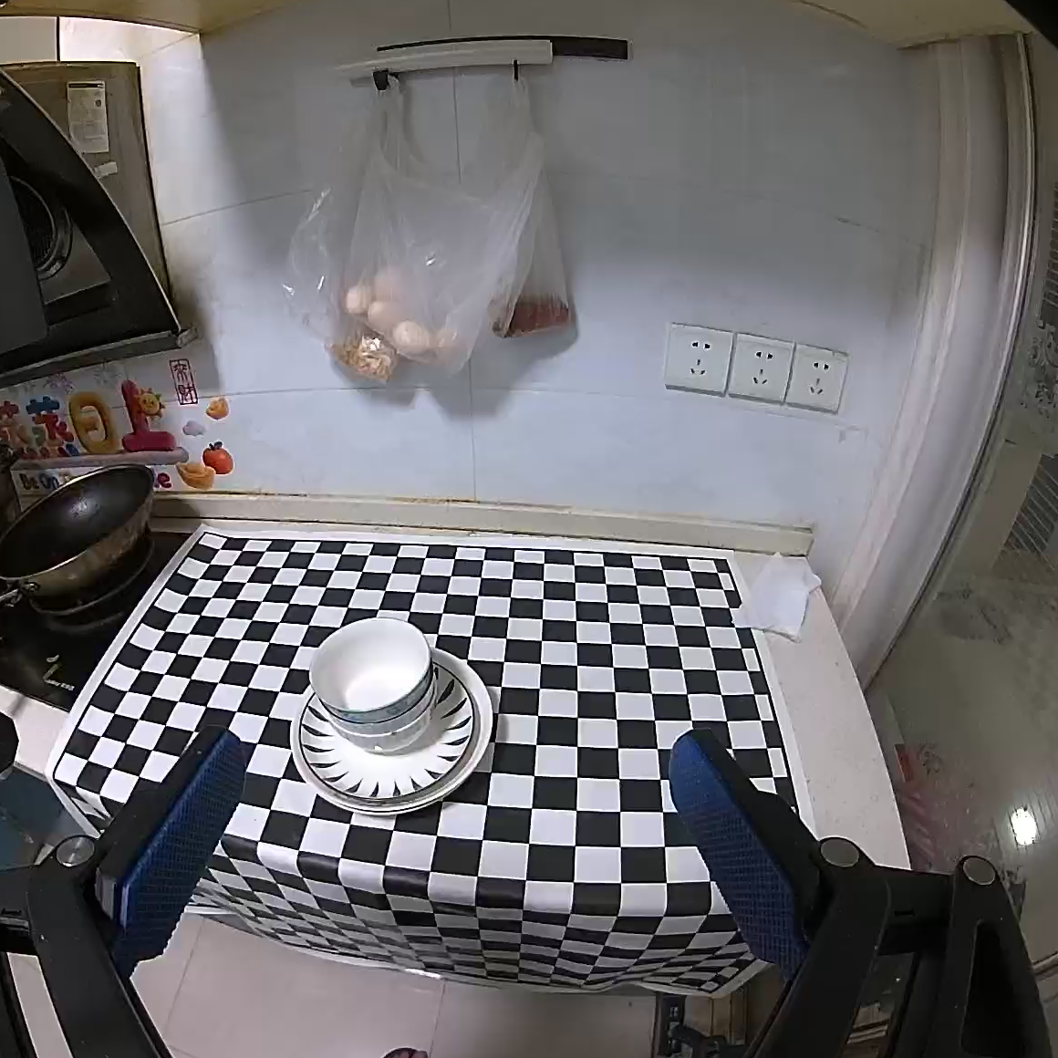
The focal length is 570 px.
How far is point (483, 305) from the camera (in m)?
0.584
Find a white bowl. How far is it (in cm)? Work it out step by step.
Location: (369, 671)
Opposite edges: (313, 686), (431, 657)
Apparent span = sqrt((431 - 313)**2 + (686 - 657)**2) = 122 px
Real span ~ 11.4 cm
Distance = focal length * real span / apparent span = 570 * 11.4 / 122 = 53.3 cm
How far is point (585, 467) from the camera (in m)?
0.786
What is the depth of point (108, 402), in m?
0.840
